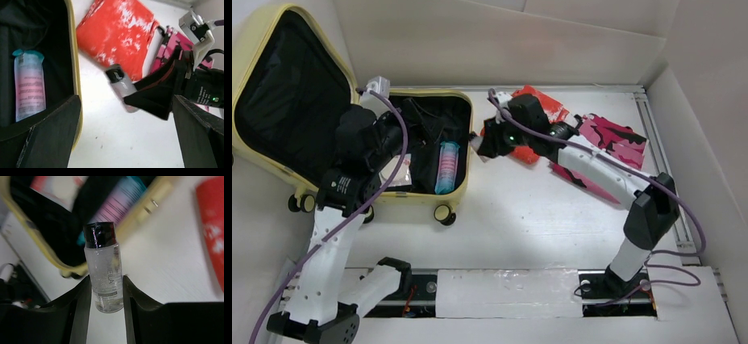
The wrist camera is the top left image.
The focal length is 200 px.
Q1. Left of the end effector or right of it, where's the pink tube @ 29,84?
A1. I'm going with left.

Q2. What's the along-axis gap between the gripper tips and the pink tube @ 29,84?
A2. About 16.6cm, forward only.

